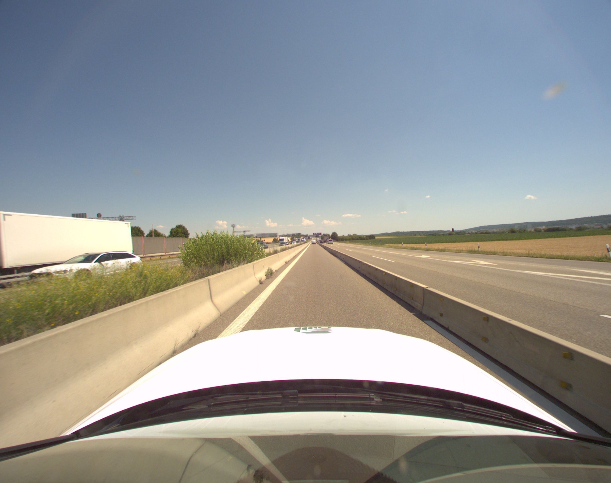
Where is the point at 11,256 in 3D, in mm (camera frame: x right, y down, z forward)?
(-14153, 780, 10838)

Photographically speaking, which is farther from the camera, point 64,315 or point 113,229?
point 113,229

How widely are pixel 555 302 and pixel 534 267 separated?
907 cm

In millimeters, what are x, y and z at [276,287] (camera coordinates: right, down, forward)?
(-1122, 1578, 7768)

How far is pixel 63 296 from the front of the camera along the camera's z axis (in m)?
2.83

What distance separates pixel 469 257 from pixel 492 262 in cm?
456

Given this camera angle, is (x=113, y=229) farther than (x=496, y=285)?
Yes

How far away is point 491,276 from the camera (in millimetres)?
9400

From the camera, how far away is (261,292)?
7.04 m

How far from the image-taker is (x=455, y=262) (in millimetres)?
15537

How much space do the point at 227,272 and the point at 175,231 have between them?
85435 millimetres

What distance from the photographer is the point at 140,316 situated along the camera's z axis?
287 cm

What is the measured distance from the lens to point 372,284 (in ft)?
26.3

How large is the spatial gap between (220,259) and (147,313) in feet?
20.3

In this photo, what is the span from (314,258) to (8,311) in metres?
18.8

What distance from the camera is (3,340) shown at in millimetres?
1890

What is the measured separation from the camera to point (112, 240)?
1613 centimetres

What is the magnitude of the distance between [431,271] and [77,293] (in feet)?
39.7

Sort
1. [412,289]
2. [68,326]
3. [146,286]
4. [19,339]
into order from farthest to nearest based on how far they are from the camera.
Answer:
[412,289] > [146,286] > [68,326] > [19,339]

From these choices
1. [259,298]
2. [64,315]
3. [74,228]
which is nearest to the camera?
[64,315]

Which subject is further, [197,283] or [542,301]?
[542,301]

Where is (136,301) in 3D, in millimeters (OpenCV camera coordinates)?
(-2272, 793, 2994)

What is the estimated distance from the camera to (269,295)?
21.2 ft
